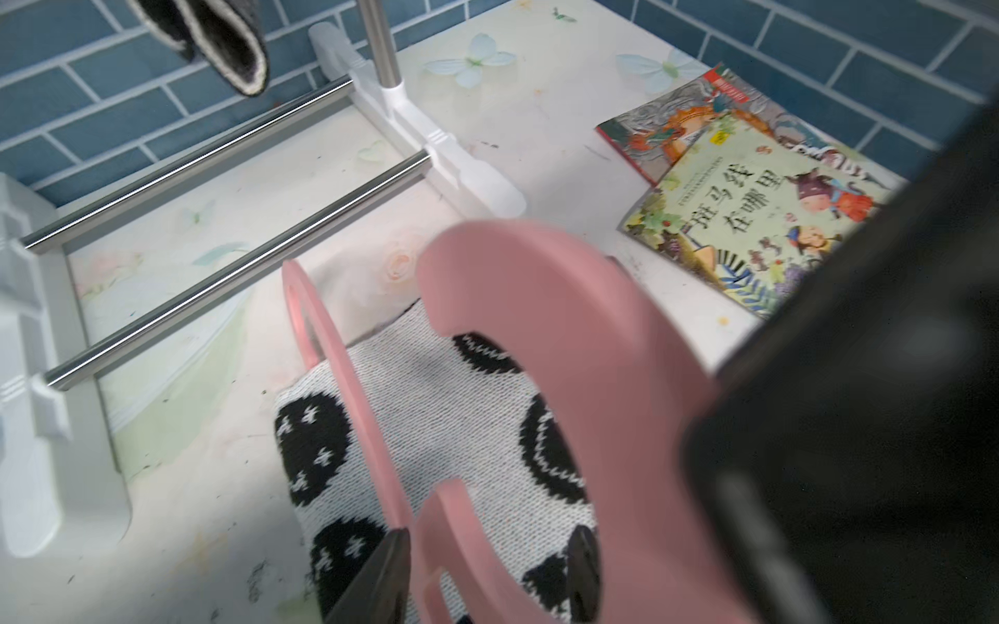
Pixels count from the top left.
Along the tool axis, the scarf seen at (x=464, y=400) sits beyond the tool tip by 4.0 inches.
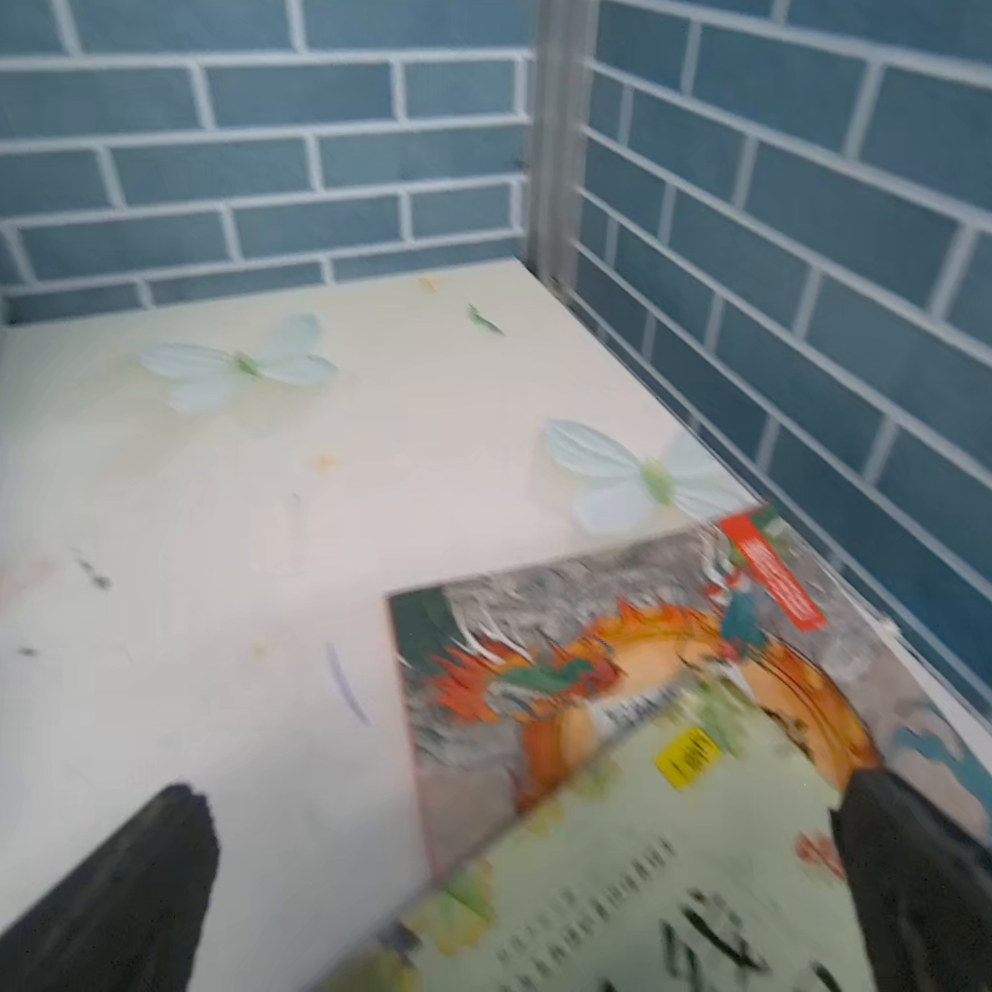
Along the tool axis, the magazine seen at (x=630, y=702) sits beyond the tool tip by 4.1 inches.
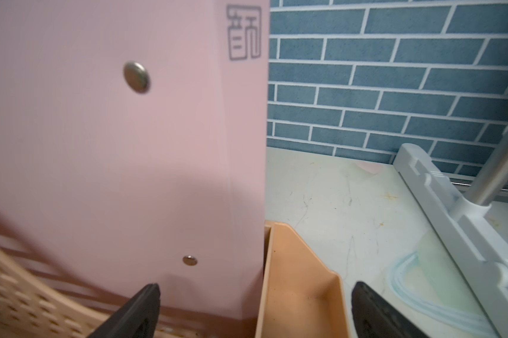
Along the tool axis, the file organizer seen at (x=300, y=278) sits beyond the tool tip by 2.5 inches.
